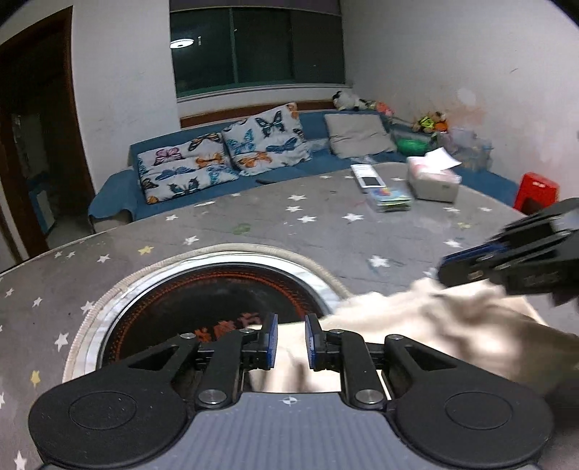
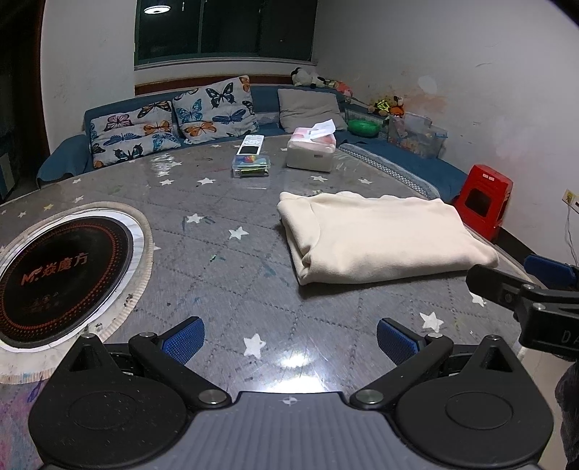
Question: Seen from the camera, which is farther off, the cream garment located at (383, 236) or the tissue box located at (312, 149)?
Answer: the tissue box

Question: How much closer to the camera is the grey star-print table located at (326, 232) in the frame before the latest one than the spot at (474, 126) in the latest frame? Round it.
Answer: 111 cm

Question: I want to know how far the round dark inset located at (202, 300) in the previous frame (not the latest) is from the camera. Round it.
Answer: 27 cm

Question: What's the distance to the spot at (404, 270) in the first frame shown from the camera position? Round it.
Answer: 28 cm

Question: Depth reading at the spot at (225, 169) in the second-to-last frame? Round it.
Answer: 167 cm

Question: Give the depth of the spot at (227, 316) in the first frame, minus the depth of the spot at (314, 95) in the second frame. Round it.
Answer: -184 cm

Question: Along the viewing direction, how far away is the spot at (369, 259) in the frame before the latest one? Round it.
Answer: 31 cm

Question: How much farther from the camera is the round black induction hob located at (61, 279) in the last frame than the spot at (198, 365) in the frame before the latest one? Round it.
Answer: 15 cm

